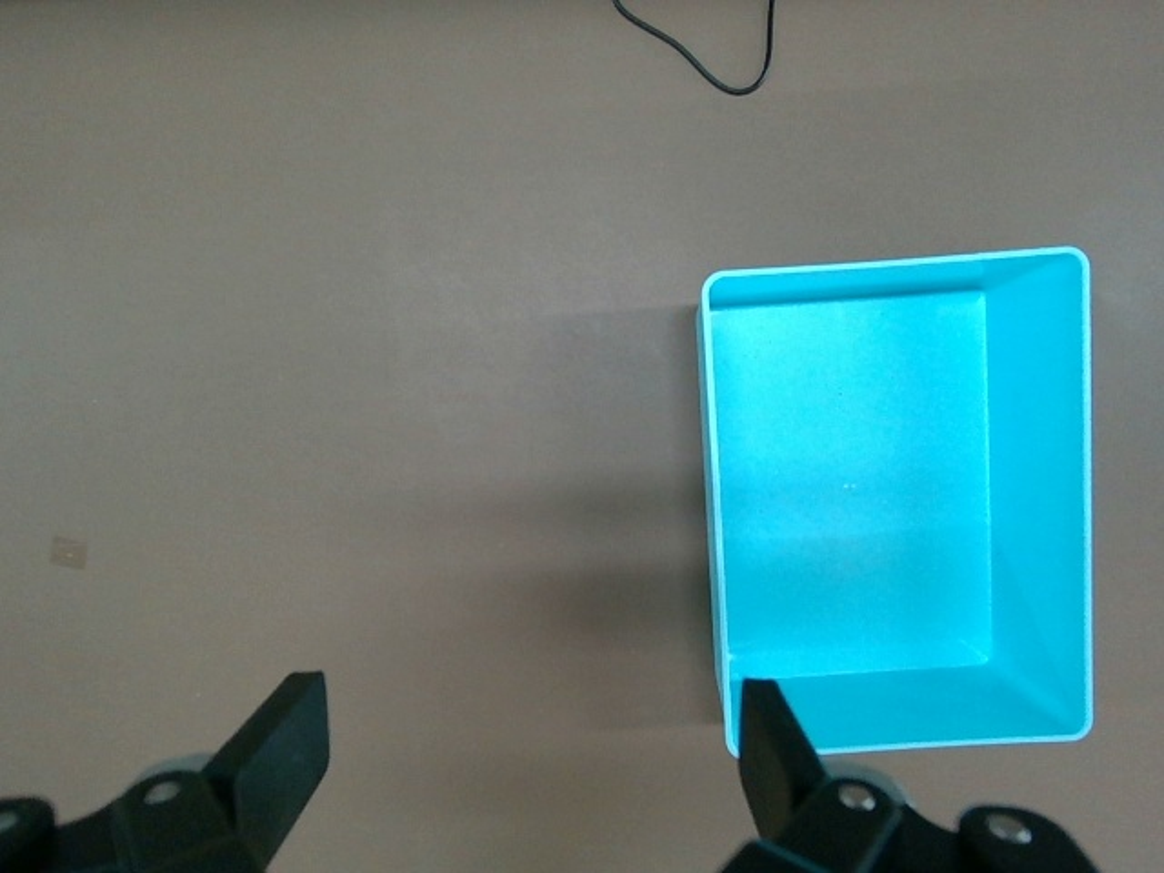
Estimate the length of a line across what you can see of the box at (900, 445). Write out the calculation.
True size ≈ 31.7 cm
Edges: (891, 262), (916, 749)
Apparent size = sqrt((916 - 891)^2 + (749 - 262)^2) = 488 px
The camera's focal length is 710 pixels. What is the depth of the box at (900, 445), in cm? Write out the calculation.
Distance = focal length * true size / apparent size = 710 * 31.7 / 488 = 46.1 cm
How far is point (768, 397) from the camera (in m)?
0.540
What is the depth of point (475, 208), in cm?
53.2
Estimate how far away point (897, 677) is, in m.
0.545
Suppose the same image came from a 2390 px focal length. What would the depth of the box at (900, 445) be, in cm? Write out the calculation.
Distance = focal length * true size / apparent size = 2390 * 31.7 / 488 = 155.3 cm
